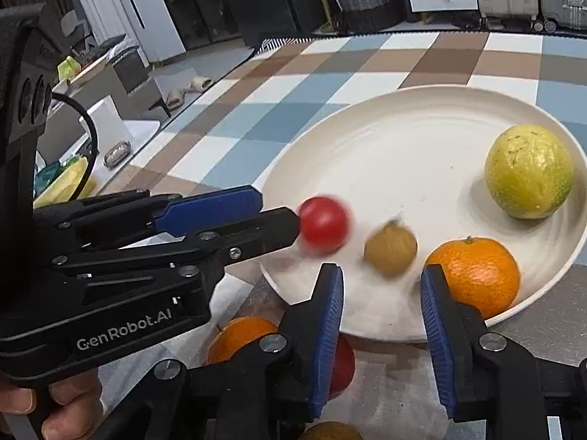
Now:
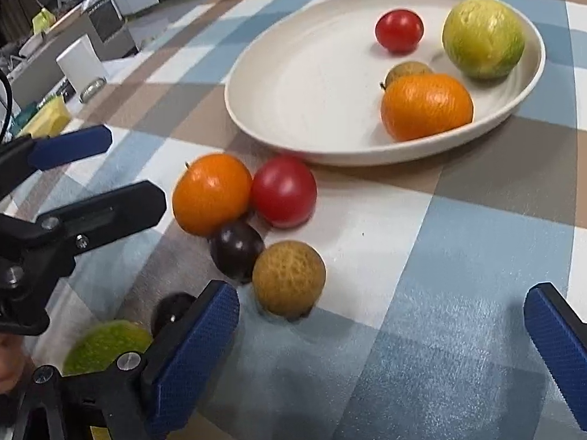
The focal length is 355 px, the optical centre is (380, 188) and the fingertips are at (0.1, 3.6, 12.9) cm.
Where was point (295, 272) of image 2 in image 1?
out of view
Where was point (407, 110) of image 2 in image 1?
[451, 292]
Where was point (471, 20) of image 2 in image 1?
[519, 163]
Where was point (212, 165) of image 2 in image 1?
[247, 330]
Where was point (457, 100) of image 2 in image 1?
[504, 278]
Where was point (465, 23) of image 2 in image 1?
[512, 166]
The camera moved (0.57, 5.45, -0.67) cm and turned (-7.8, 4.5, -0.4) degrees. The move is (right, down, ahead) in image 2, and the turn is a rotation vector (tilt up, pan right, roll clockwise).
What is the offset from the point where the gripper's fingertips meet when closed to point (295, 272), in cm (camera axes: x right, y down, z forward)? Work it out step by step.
Same point in image 1: out of view, so can't triangulate
Depth by eye ≈ 11.7 cm
Right of the camera ≈ -2.9 cm
Down from the camera ≈ 2.9 cm
Offset = (right, down, depth) - fingertips = (-2.9, 2.9, 11.7) - (0.1, 3.6, 12.9) = (-3.0, -0.7, -1.2) cm
Would closing now pinch that exact spot? maybe
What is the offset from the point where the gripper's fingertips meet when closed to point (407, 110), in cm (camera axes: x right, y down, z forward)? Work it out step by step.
Same point in image 1: (451, 292)
Lens distortion: small
Corrected for the turn = (451, 292) rotated by (7.8, -4.5, 0.4) degrees = (420, 241)
Parallax in y = 241 - 110 = 131 px
Pixels from centre = 241 - 188 = 53 px
Depth = (focal length · move down - pixels from centre · move ahead) / parallax = (355 · 5.45 - 53 · (-0.67)) / 131 = (1934.75 - (-35.51)) / 131 = 1970.26 / 131 = 15.0 cm
Right of the camera = (x - centre x) · depth / focal length = (407 - 380) · 15.0 / 355 = 1.1 cm
Down from the camera = (y - centre y) · depth / focal length = (110 - 188) · 15.0 / 355 = -3.3 cm
Offset = (right, down, depth) - fingertips = (1.1, -3.3, 15.0) - (0.1, 3.6, 12.9) = (1.0, -6.9, 2.1) cm
Would closing now pinch that exact spot? no
